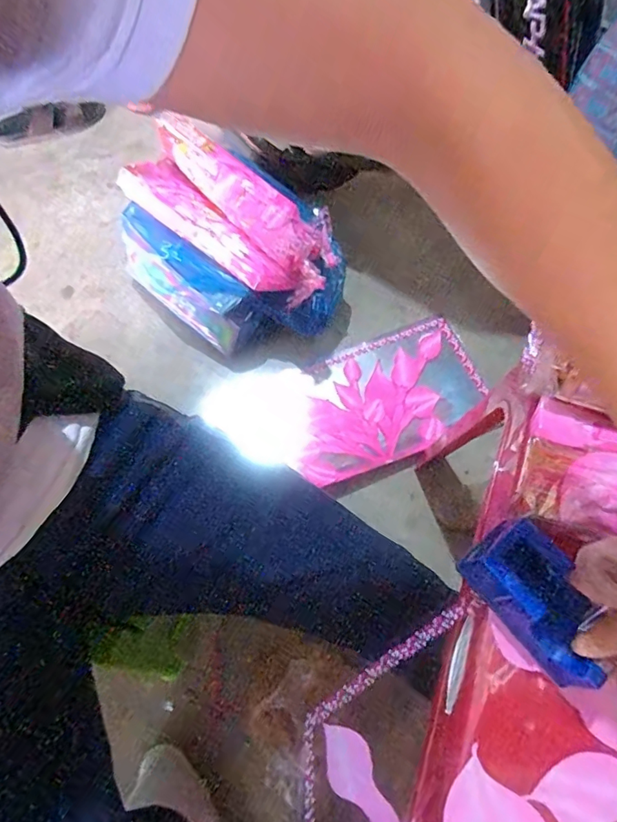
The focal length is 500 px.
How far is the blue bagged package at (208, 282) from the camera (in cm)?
98.4
